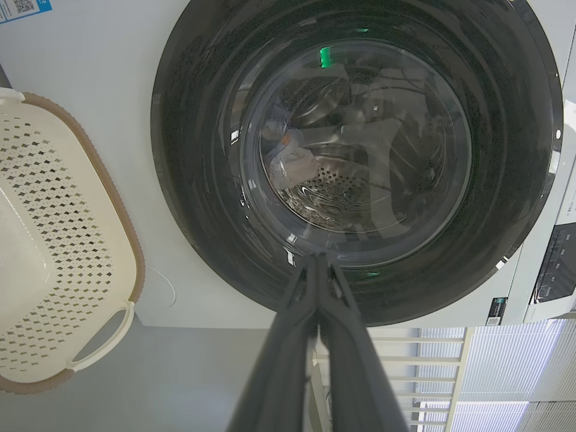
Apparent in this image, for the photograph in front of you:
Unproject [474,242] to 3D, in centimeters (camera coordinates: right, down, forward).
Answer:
(22.7, 3.3, 33.4)

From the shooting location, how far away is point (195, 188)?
1.163 feet

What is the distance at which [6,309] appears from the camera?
1.274 ft

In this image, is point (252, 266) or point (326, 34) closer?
point (326, 34)

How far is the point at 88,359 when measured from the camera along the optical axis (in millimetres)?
342

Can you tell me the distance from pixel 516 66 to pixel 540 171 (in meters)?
0.104

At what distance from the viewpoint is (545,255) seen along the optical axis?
337mm

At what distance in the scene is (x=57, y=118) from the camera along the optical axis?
33.4cm

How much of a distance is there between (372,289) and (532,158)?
246 mm

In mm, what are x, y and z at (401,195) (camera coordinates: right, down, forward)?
(146, -27, 364)

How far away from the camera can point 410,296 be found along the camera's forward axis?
0.383 metres

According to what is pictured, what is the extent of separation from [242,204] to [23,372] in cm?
28.2

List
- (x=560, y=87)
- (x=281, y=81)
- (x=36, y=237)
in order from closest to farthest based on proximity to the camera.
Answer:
(x=560, y=87), (x=281, y=81), (x=36, y=237)

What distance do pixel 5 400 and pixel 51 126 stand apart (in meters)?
0.337

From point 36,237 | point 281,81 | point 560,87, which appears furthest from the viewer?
point 36,237

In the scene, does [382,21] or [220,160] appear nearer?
[382,21]

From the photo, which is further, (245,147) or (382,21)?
(245,147)

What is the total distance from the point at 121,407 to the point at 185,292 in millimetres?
251

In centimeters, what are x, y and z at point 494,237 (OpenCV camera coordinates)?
(24.3, 2.6, 31.9)

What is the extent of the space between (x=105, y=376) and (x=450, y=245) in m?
0.583

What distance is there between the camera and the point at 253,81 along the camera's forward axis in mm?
304

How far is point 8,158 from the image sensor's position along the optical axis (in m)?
0.376

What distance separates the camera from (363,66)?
0.300 metres
